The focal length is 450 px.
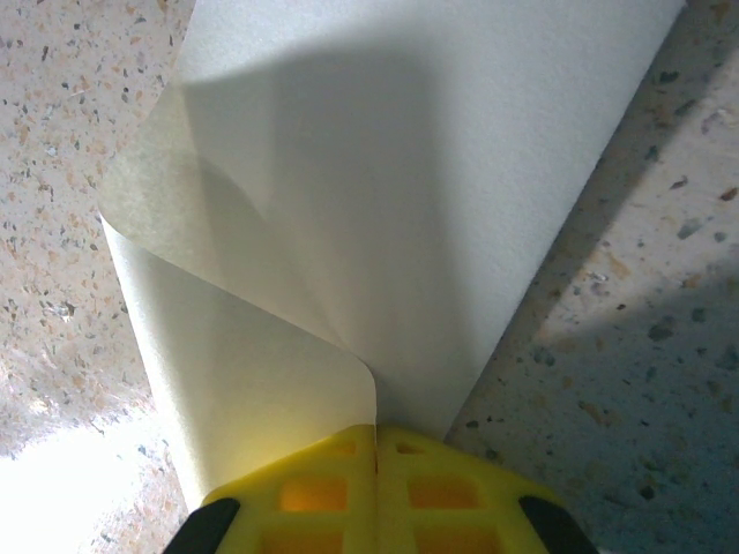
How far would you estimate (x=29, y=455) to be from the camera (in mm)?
148

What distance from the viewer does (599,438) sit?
3.04 inches

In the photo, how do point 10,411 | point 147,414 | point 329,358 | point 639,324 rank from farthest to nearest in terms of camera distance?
1. point 10,411
2. point 147,414
3. point 329,358
4. point 639,324

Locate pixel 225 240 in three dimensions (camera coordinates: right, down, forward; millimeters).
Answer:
(-33, -9, 104)

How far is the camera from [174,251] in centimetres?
11.0

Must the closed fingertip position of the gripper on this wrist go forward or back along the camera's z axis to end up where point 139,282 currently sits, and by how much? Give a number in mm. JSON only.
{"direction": "forward", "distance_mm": 17}

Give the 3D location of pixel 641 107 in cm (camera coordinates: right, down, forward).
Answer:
(4.3, -2.8, 7.1)

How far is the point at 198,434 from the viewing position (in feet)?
0.342

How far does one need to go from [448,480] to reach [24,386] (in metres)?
0.145

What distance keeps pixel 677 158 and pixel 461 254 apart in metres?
0.037

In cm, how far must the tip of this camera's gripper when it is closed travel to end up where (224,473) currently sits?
3.8

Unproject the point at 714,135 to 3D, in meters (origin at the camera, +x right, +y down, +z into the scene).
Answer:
(0.052, -0.022, 0.067)

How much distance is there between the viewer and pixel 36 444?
0.145 m

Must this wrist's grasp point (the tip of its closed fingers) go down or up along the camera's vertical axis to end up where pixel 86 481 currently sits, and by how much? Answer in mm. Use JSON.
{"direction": "down", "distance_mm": 27}

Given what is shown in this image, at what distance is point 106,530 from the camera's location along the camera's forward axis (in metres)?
0.134

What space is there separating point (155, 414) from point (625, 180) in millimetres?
123

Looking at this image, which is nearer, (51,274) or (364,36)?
(364,36)

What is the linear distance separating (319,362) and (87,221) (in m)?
0.083

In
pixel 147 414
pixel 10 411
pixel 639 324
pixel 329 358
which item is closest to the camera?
pixel 639 324

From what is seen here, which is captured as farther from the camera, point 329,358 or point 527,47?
point 329,358

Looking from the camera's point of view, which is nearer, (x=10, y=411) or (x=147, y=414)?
(x=147, y=414)

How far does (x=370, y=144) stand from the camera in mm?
88

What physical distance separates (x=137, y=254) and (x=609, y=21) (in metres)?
0.111

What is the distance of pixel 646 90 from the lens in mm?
70

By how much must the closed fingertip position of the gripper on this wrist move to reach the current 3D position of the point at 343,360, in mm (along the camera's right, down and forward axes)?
(-7, -18, 1)

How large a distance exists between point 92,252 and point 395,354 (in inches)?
3.69

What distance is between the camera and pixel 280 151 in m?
0.097
